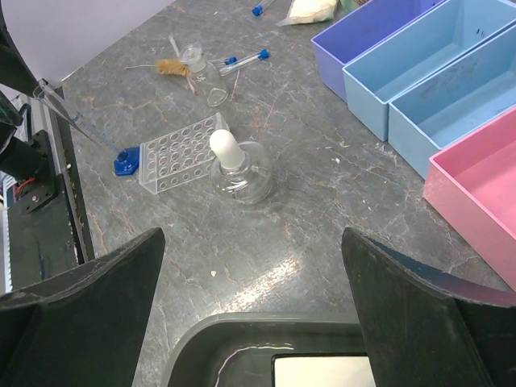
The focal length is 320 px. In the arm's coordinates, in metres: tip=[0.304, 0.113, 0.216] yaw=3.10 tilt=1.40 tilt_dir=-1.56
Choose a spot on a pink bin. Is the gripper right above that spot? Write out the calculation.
Pink bin: pixel (476, 209)
Going straight down, the gripper lands at: (315, 311)
Offset right in the image: about 0.145 m
Offset up in the image: about 0.057 m
Image right, in the arm's axes = (cos(yaw), sin(yaw)) = (cos(3.10), sin(3.10)) = (-0.999, 0.042)
Image up, in the arm's axes = (-sin(yaw), cos(yaw)) = (-0.042, -0.999)
Move = offset right * image right + offset up * image up = 0.145 * (-0.999, 0.042) + 0.057 * (-0.042, -0.999) = (-0.147, -0.051) m
Target = tip + move = (0.304, 0.113) + (-0.147, -0.051) = (0.157, 0.062) m
Distance to move = sqrt((-0.147)^2 + (-0.051)^2) = 0.156 m
Lined up (within 0.02 m)? 0.156 >= 0.02, so no
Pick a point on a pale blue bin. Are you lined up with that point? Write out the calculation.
Pale blue bin: pixel (457, 26)
Going straight down, the gripper lands at: (315, 311)
Offset right in the image: about 0.211 m
Offset up in the image: about 0.310 m
Image right, in the arm's axes = (cos(yaw), sin(yaw)) = (cos(3.10), sin(3.10)) = (-0.999, 0.042)
Image up, in the arm's axes = (-sin(yaw), cos(yaw)) = (-0.042, -0.999)
Move = offset right * image right + offset up * image up = 0.211 * (-0.999, 0.042) + 0.310 * (-0.042, -0.999) = (-0.224, -0.301) m
Target = tip + move = (0.304, 0.113) + (-0.224, -0.301) = (0.080, -0.188) m
Distance to move = sqrt((-0.224)^2 + (-0.301)^2) = 0.375 m
Lined up (within 0.02 m)? 0.375 >= 0.02, so no
